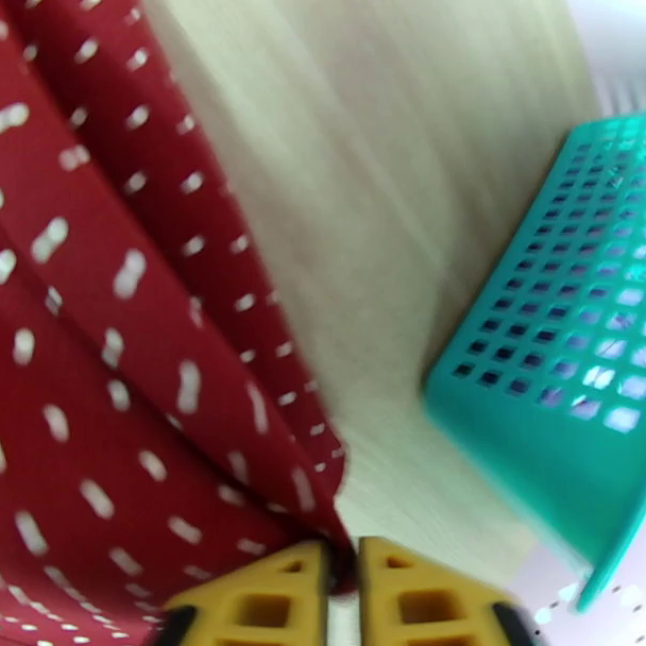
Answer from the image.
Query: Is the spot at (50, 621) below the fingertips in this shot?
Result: Yep
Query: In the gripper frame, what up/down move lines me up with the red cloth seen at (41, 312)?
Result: Up: 5.4 centimetres
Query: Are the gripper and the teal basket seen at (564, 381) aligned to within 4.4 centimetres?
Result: Nope
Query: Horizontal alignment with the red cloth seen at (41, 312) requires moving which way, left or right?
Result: Left
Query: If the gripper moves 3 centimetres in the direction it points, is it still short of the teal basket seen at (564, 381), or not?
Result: Yep
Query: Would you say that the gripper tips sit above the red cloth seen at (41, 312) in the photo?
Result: Nope
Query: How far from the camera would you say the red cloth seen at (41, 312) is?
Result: About 7.5 centimetres
